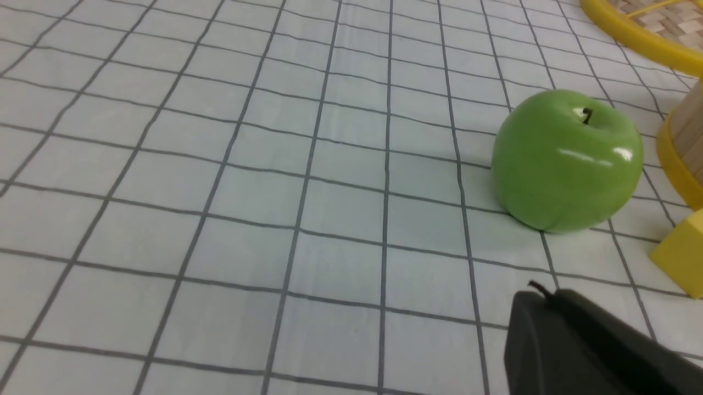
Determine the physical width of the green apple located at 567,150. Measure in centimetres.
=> 7.9cm
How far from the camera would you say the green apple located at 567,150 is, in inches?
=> 10.2in
